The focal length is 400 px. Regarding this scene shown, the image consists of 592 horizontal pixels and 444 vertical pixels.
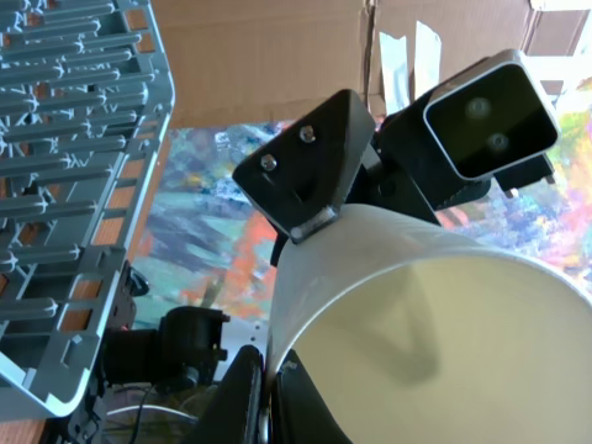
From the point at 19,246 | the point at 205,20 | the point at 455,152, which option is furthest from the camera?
the point at 205,20

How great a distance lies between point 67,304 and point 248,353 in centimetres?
32.2

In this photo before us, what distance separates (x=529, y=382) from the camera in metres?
0.11

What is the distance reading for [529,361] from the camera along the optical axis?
107mm

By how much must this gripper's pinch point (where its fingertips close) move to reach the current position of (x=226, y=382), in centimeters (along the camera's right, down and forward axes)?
(-0.5, -0.5, -2.3)

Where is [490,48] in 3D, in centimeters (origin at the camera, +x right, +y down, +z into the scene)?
(39.2, -35.2, 83.7)

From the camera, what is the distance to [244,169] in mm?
179

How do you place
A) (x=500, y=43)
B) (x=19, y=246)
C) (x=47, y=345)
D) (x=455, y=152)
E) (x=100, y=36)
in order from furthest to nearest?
(x=500, y=43), (x=100, y=36), (x=19, y=246), (x=47, y=345), (x=455, y=152)

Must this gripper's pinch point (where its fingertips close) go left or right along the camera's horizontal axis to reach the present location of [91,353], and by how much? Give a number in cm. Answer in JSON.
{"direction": "left", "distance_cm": 15.8}

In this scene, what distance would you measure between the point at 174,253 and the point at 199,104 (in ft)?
1.62

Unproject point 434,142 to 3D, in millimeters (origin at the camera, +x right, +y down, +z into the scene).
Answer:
(65, -37, 194)

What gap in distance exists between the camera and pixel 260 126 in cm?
91.2

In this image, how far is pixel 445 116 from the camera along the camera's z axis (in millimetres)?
181

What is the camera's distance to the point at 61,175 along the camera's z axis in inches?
15.27

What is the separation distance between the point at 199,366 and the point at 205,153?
622 millimetres

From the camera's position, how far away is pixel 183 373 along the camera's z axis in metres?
0.42

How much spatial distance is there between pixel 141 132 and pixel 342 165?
463 mm

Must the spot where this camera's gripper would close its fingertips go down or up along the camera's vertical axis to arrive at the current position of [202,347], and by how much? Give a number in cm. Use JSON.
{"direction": "down", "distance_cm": 10.4}

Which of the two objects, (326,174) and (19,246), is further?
(19,246)

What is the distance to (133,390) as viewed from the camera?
459 millimetres

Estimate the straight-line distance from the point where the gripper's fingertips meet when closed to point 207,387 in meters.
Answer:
0.40

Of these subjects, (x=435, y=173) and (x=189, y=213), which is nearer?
(x=435, y=173)

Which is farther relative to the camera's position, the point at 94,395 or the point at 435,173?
the point at 94,395

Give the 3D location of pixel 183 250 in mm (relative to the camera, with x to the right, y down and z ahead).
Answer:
(-334, 85, 1162)

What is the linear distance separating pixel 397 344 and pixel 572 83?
3.312 ft

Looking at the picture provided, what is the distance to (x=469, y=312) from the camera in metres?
0.12

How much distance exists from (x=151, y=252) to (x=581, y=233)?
4.056 ft
